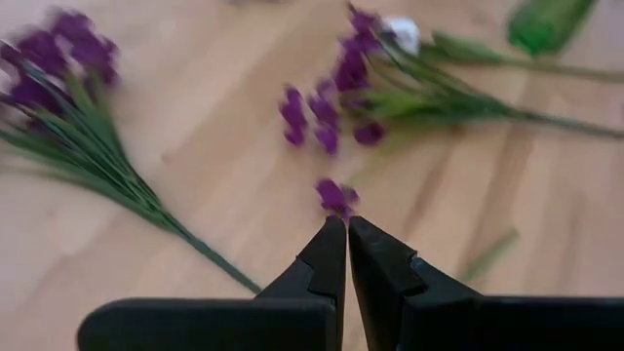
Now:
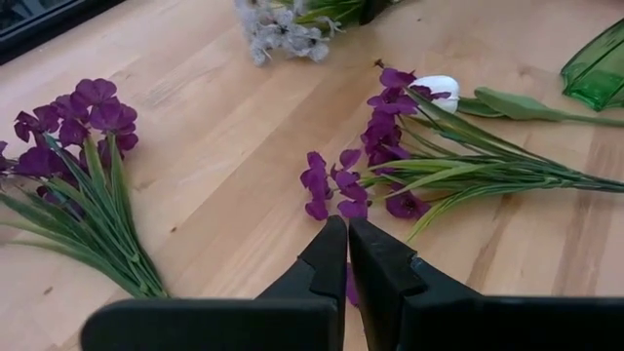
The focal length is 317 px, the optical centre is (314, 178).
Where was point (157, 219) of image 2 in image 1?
[148, 149]
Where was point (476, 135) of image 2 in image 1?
[431, 73]
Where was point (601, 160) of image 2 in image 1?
[531, 98]
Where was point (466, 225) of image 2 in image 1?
[419, 151]
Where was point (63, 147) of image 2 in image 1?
[48, 80]
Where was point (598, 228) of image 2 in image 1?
[521, 153]
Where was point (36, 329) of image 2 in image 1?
[50, 242]
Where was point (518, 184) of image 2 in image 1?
[462, 117]
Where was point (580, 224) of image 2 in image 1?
[508, 150]
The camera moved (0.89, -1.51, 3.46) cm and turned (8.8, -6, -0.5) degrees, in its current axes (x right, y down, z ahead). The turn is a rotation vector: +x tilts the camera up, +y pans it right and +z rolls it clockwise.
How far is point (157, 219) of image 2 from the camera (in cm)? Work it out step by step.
Same point in image 1: (148, 149)
Lens distortion: small
Corrected for the turn = (148, 149) rotated by (-8.8, 6, 0.5) degrees = (189, 197)
Disparity in x = 189 − 157 = 32 px
Pixels from centre = 189 − 314 = -125 px
Depth = (focal length × move right − pixels from centre × move ahead) ÷ disparity = (317 × 0.89 − (-125) × 3.46) ÷ 32 = (282.13 − (-432.5)) ÷ 32 = 714.63 ÷ 32 = 22.3 cm
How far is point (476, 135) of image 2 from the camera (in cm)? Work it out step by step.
Same point in image 1: (431, 73)
Lens distortion: small
Corrected for the turn = (431, 73) rotated by (-8.8, 6, 0.5) degrees = (466, 123)
Disparity in y = 123 − 135 = -12 px
Pixels from centre = 123 − 178 = -55 px
Depth = (focal length × move down − pixels from centre × move ahead) ÷ disparity = (317 × (-1.51) − (-55) × 3.46) ÷ (-12) = (-478.67 − (-190.3)) ÷ (-12) = -288.37 ÷ (-12) = 24.0 cm
